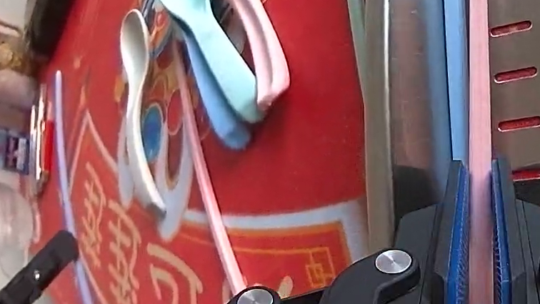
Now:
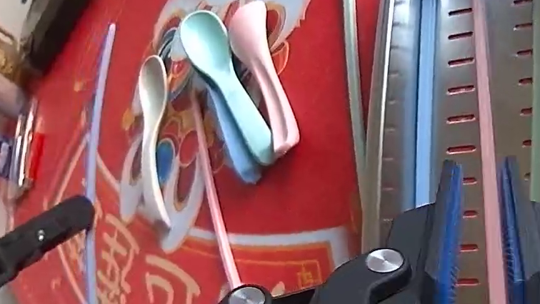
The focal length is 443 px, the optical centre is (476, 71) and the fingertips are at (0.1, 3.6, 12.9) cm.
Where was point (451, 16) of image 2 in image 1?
out of view
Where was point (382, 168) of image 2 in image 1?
[393, 118]
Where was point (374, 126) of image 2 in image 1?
[377, 58]
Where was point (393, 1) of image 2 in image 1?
out of view
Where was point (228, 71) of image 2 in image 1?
[205, 10]
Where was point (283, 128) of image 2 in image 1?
[269, 71]
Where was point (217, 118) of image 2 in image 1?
[193, 70]
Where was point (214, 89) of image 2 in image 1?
[189, 35]
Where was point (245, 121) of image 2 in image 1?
[223, 69]
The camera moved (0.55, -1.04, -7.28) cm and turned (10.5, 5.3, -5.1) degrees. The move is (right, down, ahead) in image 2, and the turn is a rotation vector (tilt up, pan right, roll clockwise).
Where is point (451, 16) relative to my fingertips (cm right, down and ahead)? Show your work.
Match in image 1: out of view, so can't triangulate
Depth by eye ≈ 24.7 cm
Right of the camera = (x - centre x) · depth / focal length = (451 - 476) · 24.7 / 443 = -1.4 cm
Down from the camera = (y - centre y) · depth / focal length = (16 - 71) · 24.7 / 443 = -3.1 cm
Offset = (right, down, depth) - fingertips = (-1.4, -3.1, 24.7) - (0.1, 3.6, 12.9) = (-1.5, -6.7, 11.8) cm
Between the fingers? no
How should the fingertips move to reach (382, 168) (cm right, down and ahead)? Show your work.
Match in image 1: (393, 118)
Lens distortion: small
With the camera's turn undone = (393, 118) rotated by (-10.5, -5.3, 5.1) degrees = (338, 195)
Disparity in x = 338 - 382 = -44 px
Pixels from centre = 338 - 476 = -138 px
Depth = (focal length · move right - pixels from centre · move ahead) / disparity = (443 · 0.55 - (-138) · (-7.28)) / (-44) = (243.65 - 1004.64) / (-44) = -760.99 / (-44) = 17.3 cm
Right of the camera ≈ -3.8 cm
Down from the camera ≈ 3.9 cm
Offset = (right, down, depth) - fingertips = (-3.8, 3.9, 17.3) - (0.1, 3.6, 12.9) = (-3.9, 0.3, 4.4) cm
Between the fingers? no
